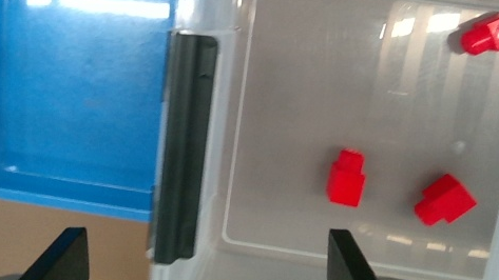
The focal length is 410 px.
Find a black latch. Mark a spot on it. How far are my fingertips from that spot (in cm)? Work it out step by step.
Where the fingertips would meet: at (207, 252), depth ≈ 16.4 cm
Black latch: at (183, 147), depth ≈ 30.7 cm
Ahead = object depth − fingertip depth = 30.7 − 16.4 = 14.3 cm
Right of the fingertips ≈ -2.7 cm
Down from the fingertips ≈ -2.5 cm
Straight-line distance = √(ahead² + right² + down²) = √(14.3² + (-2.7)² + (-2.5)²) = 14.8 cm
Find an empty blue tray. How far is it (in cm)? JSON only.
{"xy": [72, 73], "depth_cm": 48.3}
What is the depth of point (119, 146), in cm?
49.1
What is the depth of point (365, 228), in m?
0.476
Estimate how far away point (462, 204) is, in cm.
43.1
